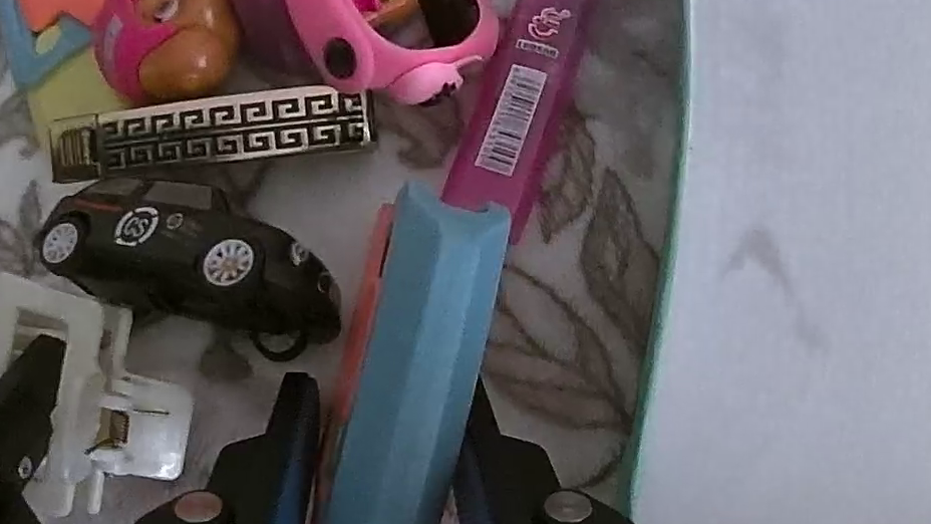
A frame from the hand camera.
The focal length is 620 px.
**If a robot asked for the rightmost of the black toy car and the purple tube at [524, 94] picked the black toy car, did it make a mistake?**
Yes

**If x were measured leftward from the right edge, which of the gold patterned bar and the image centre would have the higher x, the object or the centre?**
The object

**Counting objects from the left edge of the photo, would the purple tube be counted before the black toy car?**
No

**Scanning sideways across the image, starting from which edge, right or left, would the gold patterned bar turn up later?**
Right

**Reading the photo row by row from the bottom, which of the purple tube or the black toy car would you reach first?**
The black toy car

